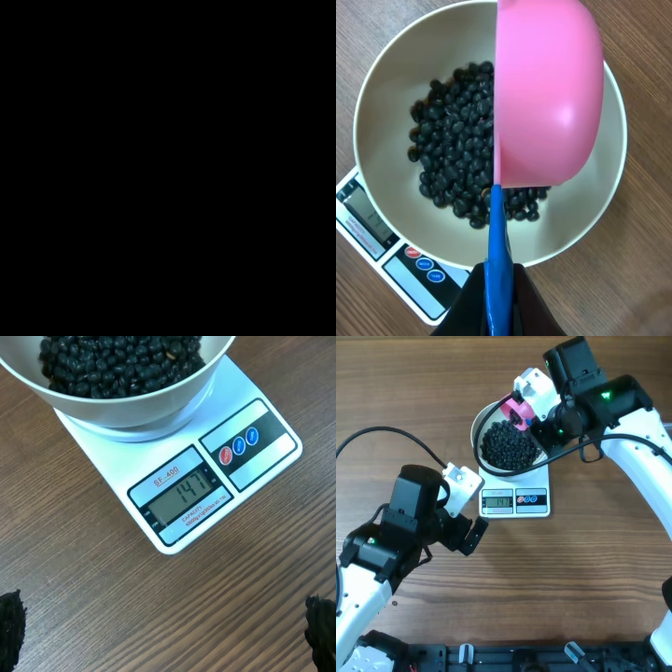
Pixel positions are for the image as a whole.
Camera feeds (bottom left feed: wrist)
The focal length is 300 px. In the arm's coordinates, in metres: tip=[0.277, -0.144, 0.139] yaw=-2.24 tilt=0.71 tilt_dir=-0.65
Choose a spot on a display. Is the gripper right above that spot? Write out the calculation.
Display: at (186, 497)
Spot straight below the gripper: (173, 594)
Error right in the image ~ 0.009 m
Error up in the image ~ 0.075 m
Image right, in the arm's axes = (cos(yaw), sin(yaw)) = (cos(-2.24), sin(-2.24)) = (-0.620, -0.784)
Image up, in the arm's axes = (-sin(yaw), cos(yaw)) = (0.784, -0.620)
Move = error right * image right + error up * image up = 0.009 * (-0.620, -0.784) + 0.075 * (0.784, -0.620) = (0.053, -0.054) m
Goal = tip + move = (0.277, -0.144) + (0.053, -0.054) = (0.330, -0.198) m
Distance to move = sqrt(0.053**2 + (-0.054)**2) = 0.076 m
Lined up (within 0.02 m)? 0.076 >= 0.02, so no
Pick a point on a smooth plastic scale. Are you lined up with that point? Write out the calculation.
Smooth plastic scale: at (117, 455)
Spot straight below the gripper: (173, 594)
Error right in the image ~ -0.046 m
Error up in the image ~ 0.108 m
Image right, in the arm's axes = (cos(yaw), sin(yaw)) = (cos(-2.24), sin(-2.24)) = (-0.620, -0.784)
Image up, in the arm's axes = (-sin(yaw), cos(yaw)) = (0.784, -0.620)
Move = error right * image right + error up * image up = -0.046 * (-0.620, -0.784) + 0.108 * (0.784, -0.620) = (0.113, -0.031) m
Goal = tip + move = (0.277, -0.144) + (0.113, -0.031) = (0.390, -0.175) m
Distance to move = sqrt(0.113**2 + (-0.031)**2) = 0.117 m
Lined up (within 0.02 m)? 0.117 >= 0.02, so no
